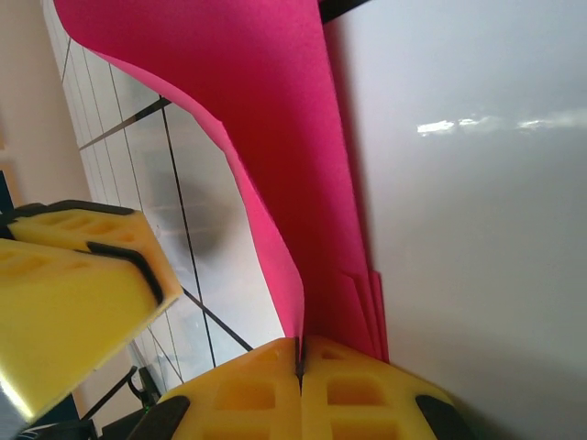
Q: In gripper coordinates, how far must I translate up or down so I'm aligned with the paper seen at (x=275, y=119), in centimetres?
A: 5.8 up
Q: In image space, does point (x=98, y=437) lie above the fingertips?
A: no
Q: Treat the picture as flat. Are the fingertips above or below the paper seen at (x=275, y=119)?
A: below
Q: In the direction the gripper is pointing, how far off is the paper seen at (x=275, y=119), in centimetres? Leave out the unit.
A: 1.0
